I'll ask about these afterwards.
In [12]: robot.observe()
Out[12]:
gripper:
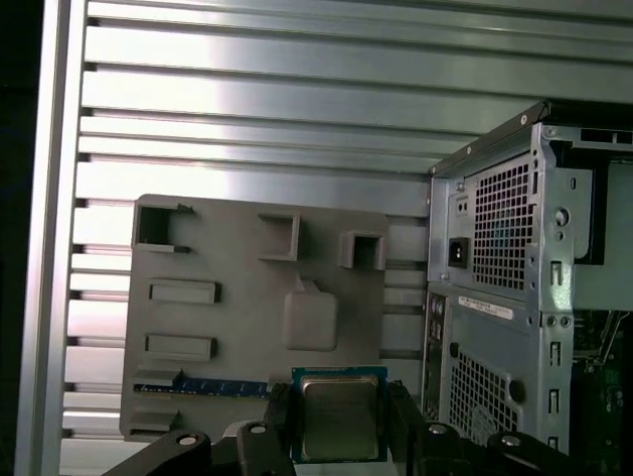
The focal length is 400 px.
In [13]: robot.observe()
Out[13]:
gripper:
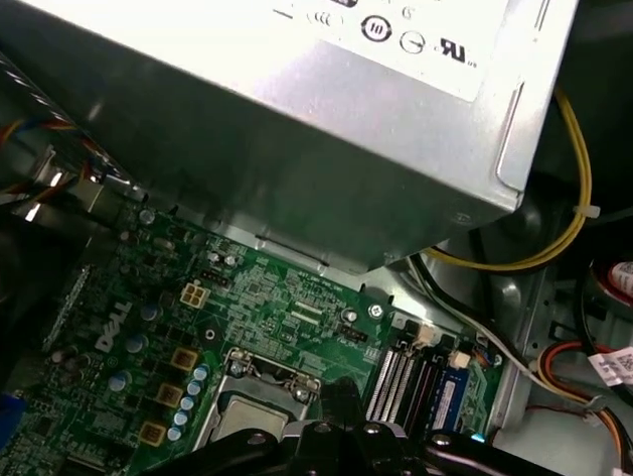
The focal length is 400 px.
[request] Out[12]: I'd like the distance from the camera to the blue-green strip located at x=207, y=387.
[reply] 323 mm
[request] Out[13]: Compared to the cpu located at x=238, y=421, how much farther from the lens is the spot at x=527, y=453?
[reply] 31 mm
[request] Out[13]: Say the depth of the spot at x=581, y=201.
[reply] 161 mm
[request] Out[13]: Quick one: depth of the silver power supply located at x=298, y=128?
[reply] 83 mm
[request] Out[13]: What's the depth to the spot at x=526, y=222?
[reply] 249 mm
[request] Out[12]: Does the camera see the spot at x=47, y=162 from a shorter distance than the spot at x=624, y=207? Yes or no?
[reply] no
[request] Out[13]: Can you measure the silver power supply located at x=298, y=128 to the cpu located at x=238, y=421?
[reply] 160 mm
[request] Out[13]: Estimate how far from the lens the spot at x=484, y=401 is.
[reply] 215 mm
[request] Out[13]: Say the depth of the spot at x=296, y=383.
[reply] 201 mm
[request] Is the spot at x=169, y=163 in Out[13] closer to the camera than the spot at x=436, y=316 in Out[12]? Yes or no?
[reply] yes
